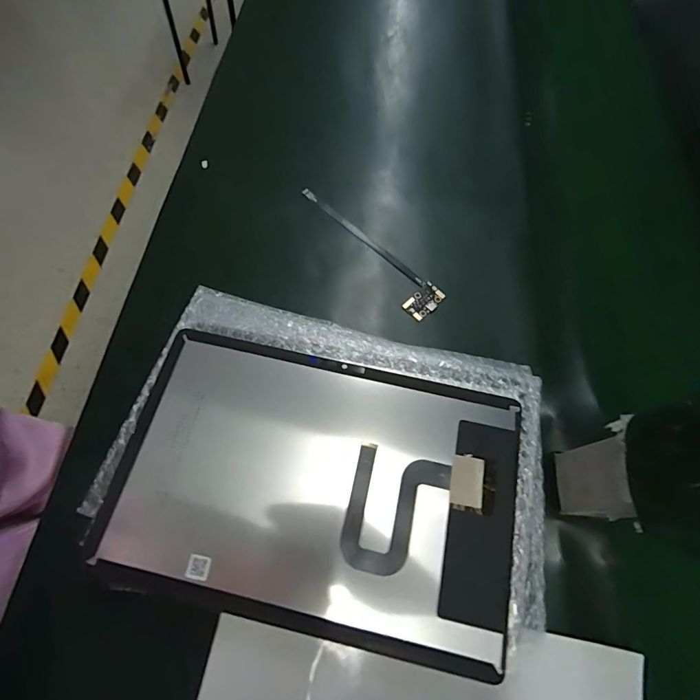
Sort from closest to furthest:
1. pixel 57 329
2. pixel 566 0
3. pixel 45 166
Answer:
pixel 566 0
pixel 57 329
pixel 45 166

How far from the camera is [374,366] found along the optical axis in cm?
29.6

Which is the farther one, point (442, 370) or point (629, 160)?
point (629, 160)

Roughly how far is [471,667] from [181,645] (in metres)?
0.197

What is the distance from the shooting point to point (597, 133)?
0.417 metres

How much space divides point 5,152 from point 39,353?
3.322 feet

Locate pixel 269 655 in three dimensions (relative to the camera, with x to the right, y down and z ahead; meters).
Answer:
(-0.053, 0.203, 0.269)

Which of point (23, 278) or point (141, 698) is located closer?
point (141, 698)

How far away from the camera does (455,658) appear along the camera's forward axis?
0.735 ft

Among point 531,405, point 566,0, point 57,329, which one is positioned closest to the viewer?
point 531,405

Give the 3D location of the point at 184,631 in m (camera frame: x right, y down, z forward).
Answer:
(-0.118, 0.201, 0.289)

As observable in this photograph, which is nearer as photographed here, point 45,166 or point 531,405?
point 531,405

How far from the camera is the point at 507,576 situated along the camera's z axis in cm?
24.1

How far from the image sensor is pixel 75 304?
3.762 feet

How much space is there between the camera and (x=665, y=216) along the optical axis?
44.1 centimetres

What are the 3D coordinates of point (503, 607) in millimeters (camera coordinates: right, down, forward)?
(89, 149, 235)

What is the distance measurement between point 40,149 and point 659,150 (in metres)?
2.006

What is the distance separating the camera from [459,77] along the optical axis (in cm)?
51.0

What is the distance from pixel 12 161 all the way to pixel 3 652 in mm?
1899

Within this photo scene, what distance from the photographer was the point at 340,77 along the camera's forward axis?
21.96 inches

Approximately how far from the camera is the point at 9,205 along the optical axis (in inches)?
55.79

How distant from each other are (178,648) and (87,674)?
0.180ft

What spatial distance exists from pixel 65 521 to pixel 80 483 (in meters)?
0.026
